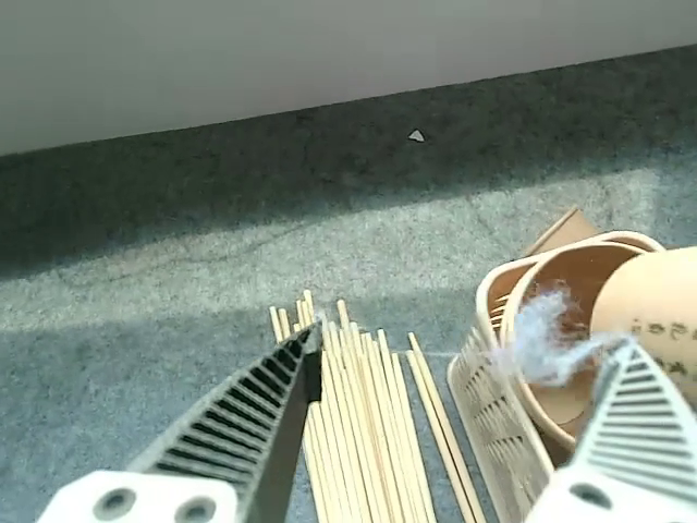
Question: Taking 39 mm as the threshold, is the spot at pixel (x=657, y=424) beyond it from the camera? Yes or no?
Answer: Yes.

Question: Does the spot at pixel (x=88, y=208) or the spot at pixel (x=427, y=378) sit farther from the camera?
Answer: spot at pixel (x=88, y=208)

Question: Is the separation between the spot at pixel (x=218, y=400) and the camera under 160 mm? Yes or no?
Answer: Yes.

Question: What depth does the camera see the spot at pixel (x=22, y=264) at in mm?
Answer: 386

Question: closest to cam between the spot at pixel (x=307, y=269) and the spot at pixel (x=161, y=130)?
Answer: spot at pixel (x=307, y=269)

